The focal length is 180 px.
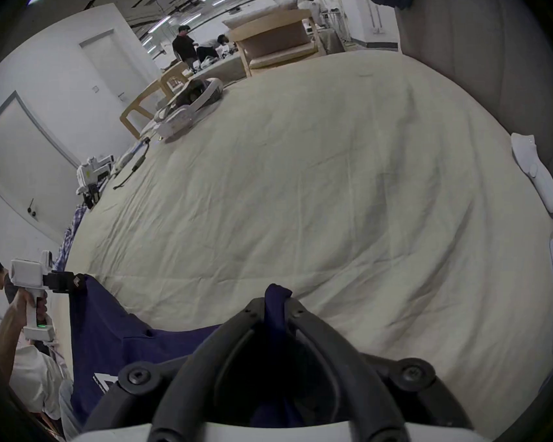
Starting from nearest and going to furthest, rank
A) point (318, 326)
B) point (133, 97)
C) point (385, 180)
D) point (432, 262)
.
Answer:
point (318, 326)
point (432, 262)
point (385, 180)
point (133, 97)

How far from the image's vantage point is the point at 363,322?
0.379 ft

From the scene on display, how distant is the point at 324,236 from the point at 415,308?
100 millimetres

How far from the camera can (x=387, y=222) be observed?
5.75 inches

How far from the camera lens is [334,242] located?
0.156m

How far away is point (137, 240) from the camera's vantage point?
266mm

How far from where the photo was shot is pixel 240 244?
0.188m

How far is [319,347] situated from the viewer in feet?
0.200

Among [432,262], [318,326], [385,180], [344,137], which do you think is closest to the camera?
[318,326]

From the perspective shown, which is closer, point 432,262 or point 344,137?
point 432,262

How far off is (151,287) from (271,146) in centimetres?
26.1

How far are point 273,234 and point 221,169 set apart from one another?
0.491 ft

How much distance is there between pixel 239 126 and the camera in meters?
0.325

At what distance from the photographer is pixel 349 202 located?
16.9 centimetres

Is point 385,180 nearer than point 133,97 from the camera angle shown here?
Yes

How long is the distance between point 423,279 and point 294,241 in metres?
0.119

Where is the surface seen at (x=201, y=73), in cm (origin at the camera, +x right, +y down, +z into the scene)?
(-70.5, -138.8, 128.5)

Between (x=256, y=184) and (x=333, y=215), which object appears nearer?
(x=333, y=215)

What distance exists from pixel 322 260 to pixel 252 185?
0.127 m

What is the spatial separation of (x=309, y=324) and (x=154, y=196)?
365mm

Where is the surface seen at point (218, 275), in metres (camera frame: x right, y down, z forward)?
(-0.060, 0.056, 0.179)

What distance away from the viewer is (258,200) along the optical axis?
0.210 meters

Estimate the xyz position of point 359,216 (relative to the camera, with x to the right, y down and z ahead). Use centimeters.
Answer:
(7.6, -0.4, 15.9)
